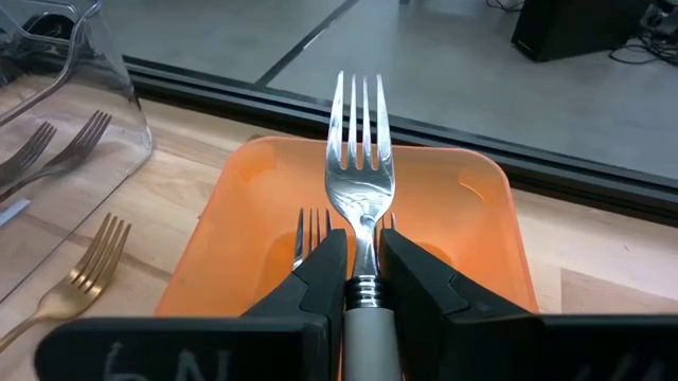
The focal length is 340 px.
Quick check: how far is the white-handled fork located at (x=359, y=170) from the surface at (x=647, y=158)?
1.820 m
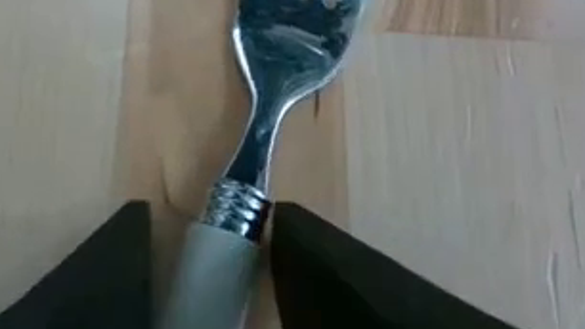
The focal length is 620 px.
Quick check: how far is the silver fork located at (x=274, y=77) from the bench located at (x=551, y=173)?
0.046 m
